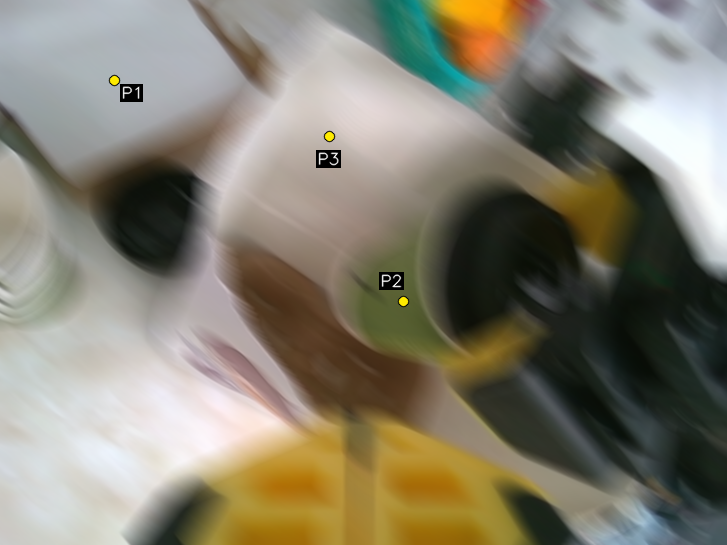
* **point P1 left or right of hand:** Left.
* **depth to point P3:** 23.2 cm.
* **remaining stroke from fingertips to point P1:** 36.5 cm.
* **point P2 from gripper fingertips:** 11.8 cm.
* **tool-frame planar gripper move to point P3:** 1.6 cm left, 3.5 cm up.
